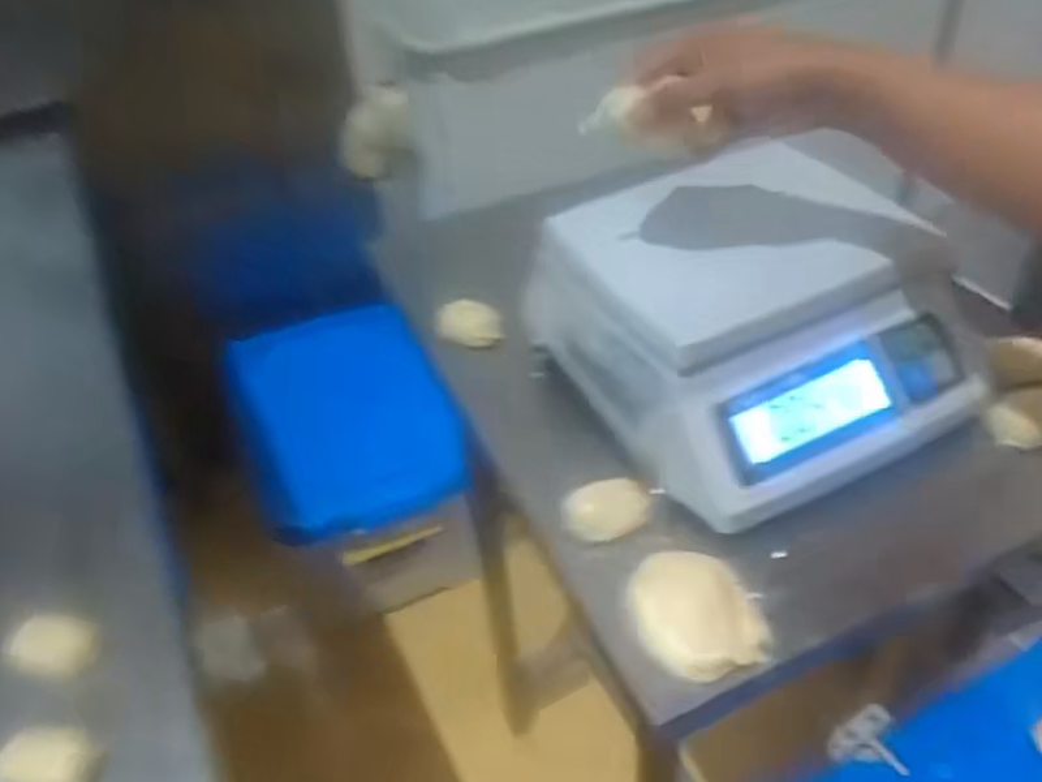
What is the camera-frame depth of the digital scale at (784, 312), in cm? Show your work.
Edge pixels: (582, 394), (946, 239)
Actual size parallel to the image plane ≈ 29.1 cm
Size in the image = √((946 − 582)² + (394 − 239)²) = 396 px
Focal length ≈ 860 px
Depth = focal length × actual size ÷ size in the image = 860 × 29.1 ÷ 396 = 63.2 cm
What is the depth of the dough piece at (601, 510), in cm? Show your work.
Edge pixels: (560, 510), (651, 510)
Actual size parallel to the image plane ≈ 6.2 cm
Size in the image = 651 − 560 = 91 px
Depth = focal length × actual size ÷ size in the image = 860 × 6.2 ÷ 91 = 58.6 cm
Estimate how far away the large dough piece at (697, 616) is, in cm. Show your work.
Edge pixels: (631, 620), (765, 620)
Actual size parallel to the image plane ≈ 8.2 cm
Size in the image = 765 − 631 = 134 px
Depth = focal length × actual size ÷ size in the image = 860 × 8.2 ÷ 134 = 52.6 cm
